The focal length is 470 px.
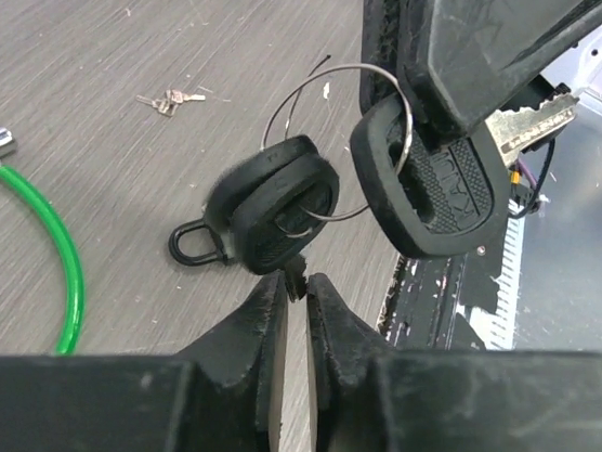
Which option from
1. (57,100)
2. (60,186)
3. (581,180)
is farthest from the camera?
(581,180)

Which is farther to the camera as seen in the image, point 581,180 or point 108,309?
point 581,180

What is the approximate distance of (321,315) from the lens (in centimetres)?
10.2

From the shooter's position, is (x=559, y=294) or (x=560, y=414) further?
(x=559, y=294)

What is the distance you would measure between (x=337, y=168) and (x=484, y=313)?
214 mm

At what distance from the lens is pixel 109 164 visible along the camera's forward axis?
0.429 metres

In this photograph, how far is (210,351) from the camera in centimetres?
8.2

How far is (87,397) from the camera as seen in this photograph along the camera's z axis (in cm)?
3.3

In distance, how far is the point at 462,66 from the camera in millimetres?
66

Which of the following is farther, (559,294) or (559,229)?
(559,229)

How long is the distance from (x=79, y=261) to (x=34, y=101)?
18.0 centimetres

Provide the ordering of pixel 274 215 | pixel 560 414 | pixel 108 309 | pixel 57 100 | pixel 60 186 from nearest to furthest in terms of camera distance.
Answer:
1. pixel 560 414
2. pixel 274 215
3. pixel 108 309
4. pixel 60 186
5. pixel 57 100

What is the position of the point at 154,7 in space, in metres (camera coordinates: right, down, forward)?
(-0.174, -0.260, 0.552)

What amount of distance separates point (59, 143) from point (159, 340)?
0.206 m

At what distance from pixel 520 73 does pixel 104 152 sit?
42.4cm

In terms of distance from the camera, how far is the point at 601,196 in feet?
2.084

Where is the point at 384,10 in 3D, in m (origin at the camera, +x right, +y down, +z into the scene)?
(0.014, -0.036, 0.078)

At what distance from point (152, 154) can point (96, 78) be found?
0.107 metres

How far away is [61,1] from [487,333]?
0.574 meters

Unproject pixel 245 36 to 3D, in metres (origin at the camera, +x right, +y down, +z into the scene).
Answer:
(-0.069, -0.234, 0.575)

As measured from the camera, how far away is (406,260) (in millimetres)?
485

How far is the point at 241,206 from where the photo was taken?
102 mm

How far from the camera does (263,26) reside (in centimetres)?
59.6
